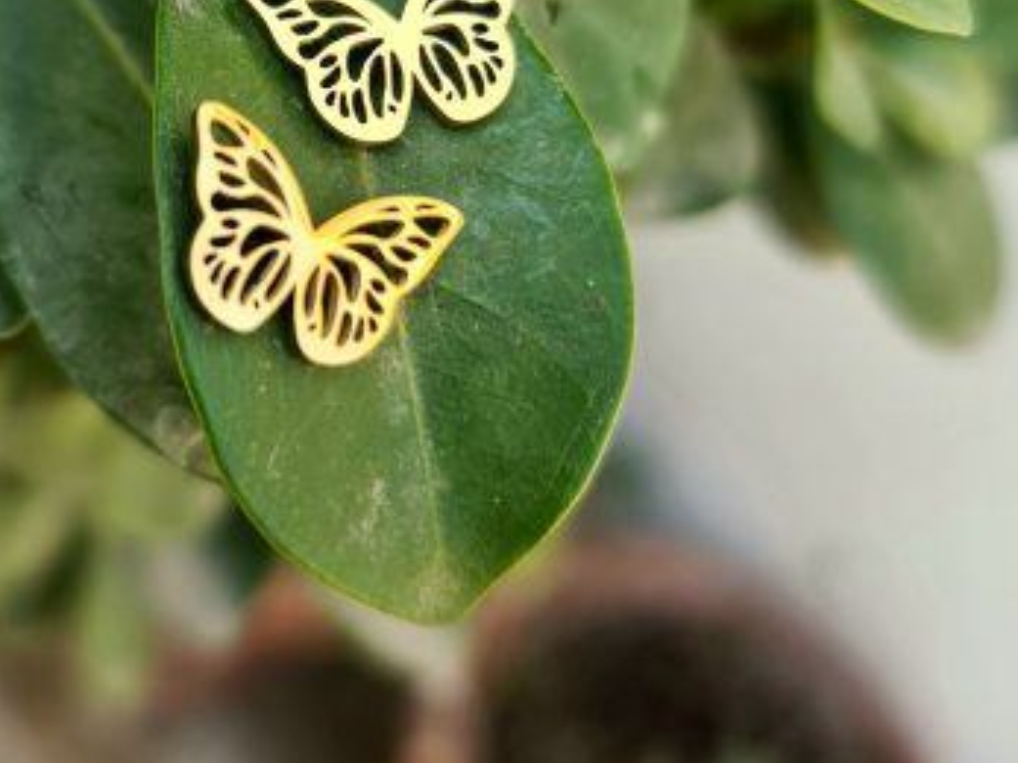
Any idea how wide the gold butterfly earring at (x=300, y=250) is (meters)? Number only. 0.017
